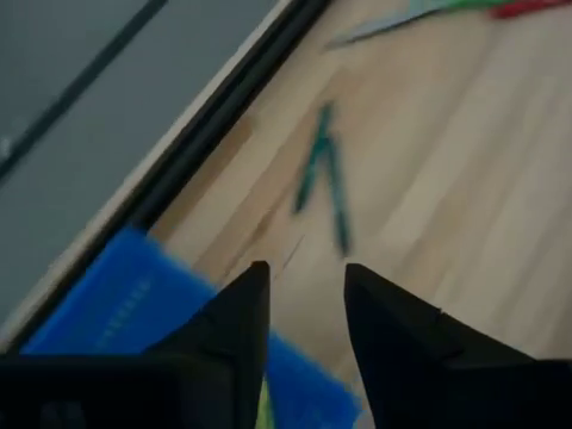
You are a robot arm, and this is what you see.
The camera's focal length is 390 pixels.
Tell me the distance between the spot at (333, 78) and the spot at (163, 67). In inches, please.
49.6
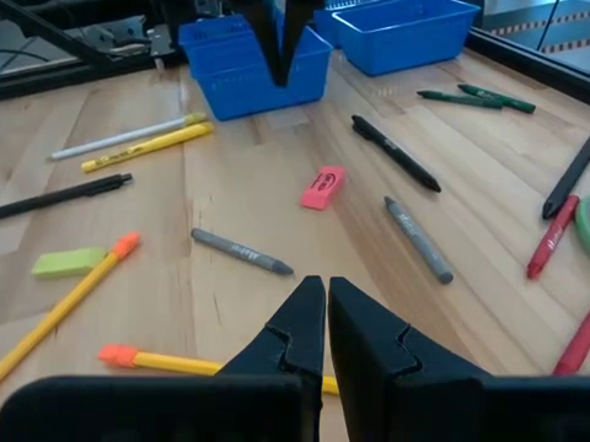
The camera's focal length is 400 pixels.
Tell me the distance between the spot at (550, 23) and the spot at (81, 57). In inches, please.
142.6
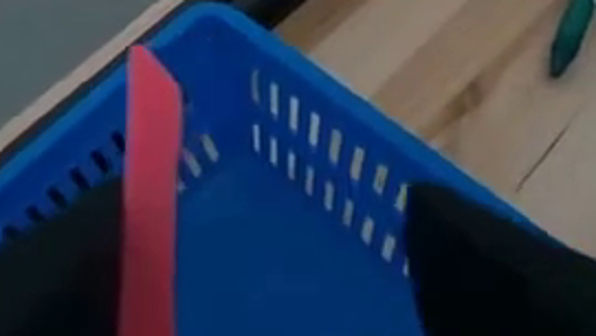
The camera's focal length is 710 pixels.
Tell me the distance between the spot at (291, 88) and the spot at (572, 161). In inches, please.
3.6
